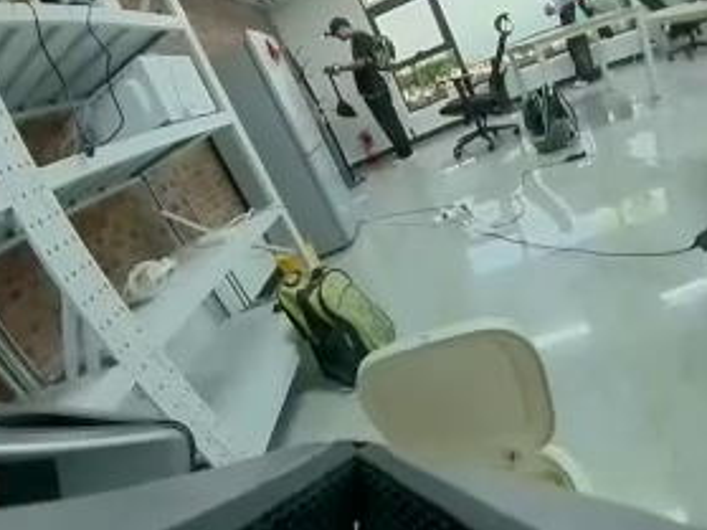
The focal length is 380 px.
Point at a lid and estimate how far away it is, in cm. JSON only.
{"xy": [459, 389], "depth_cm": 37.4}
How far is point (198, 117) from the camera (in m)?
1.200
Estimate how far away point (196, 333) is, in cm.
168.8
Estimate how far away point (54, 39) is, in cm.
83.9
